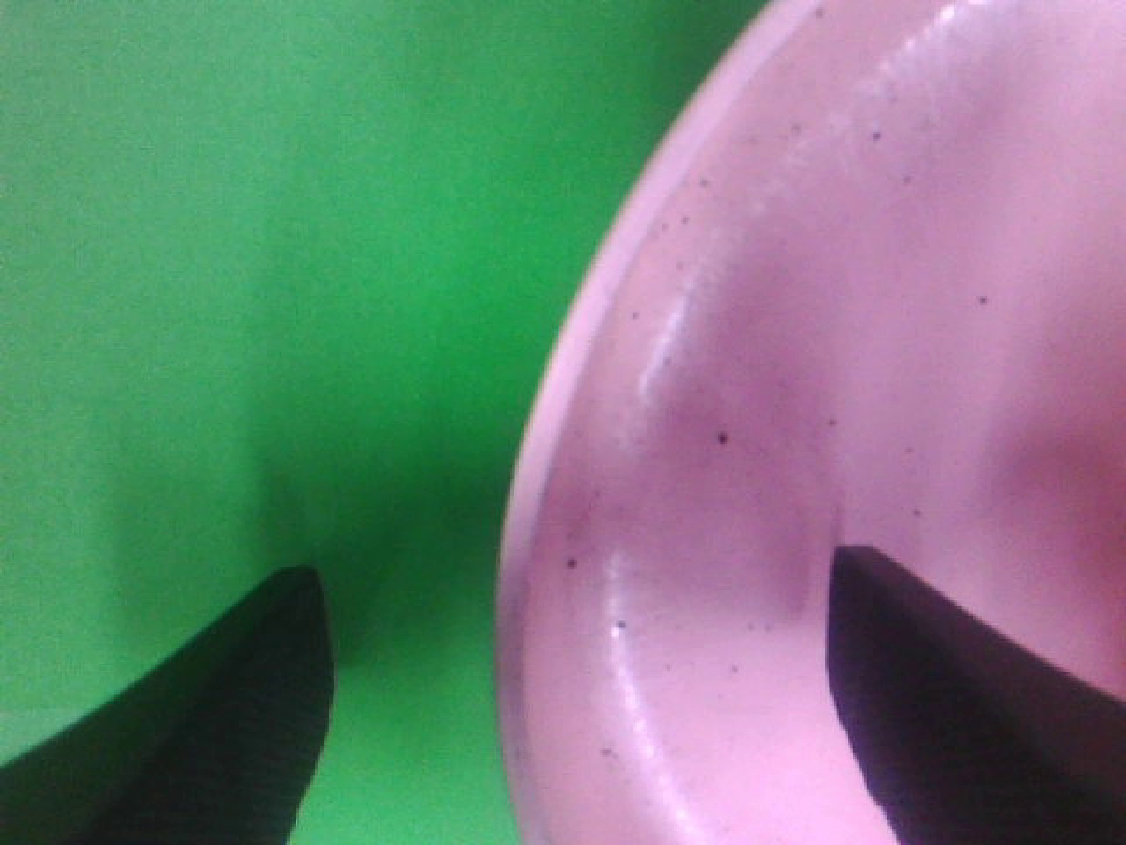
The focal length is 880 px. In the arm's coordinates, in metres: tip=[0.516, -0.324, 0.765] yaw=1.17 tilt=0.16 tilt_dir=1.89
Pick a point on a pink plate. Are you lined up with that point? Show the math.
Pink plate: pixel (847, 324)
Where the gripper would land: (564, 619)
Gap right in the picture ≈ 0.036 m
Gap up in the picture ≈ 0.041 m
Picture right, in the arm's axes = (cos(yaw), sin(yaw)) = (cos(1.17), sin(1.17)) = (0.390, 0.921)
Picture up, in the arm's axes = (-sin(yaw), cos(yaw)) = (-0.921, 0.390)
Move = gap right × picture right + gap up × picture up = 0.036 × (0.390, 0.921) + 0.041 × (-0.921, 0.390) = (-0.024, 0.049) m
New position = tip + move = (0.516, -0.324) + (-0.024, 0.049) = (0.492, -0.275) m
Length of the move = √((-0.024)² + 0.049²) = 0.055 m
Lined up (within 0.02 m)? 0.055 ≥ 0.02, so no
